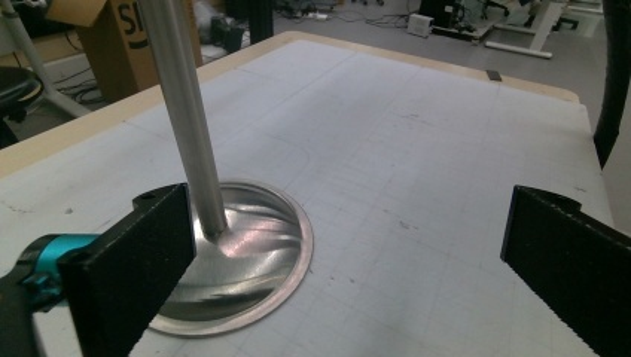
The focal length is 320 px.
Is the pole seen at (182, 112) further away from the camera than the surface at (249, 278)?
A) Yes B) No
B)
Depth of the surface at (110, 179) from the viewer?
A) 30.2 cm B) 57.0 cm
A)
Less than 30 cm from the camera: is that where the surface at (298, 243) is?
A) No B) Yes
B)
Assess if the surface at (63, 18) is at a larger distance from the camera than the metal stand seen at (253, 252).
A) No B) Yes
B)
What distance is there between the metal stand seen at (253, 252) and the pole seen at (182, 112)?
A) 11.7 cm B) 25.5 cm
A)
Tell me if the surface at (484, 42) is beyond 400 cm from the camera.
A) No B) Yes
A)
